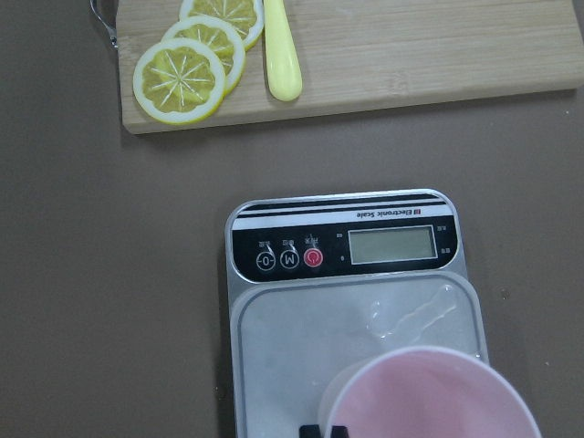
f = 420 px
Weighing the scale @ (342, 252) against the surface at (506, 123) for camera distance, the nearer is the scale @ (342, 252).
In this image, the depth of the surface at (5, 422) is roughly 25.3 cm.
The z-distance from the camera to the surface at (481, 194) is 29.7 cm.
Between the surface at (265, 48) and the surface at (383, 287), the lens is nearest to the surface at (383, 287).
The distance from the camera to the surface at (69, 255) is 27.3 cm.
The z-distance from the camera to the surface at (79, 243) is 27.5 cm.
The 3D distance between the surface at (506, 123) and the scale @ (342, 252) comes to 16.1 cm.
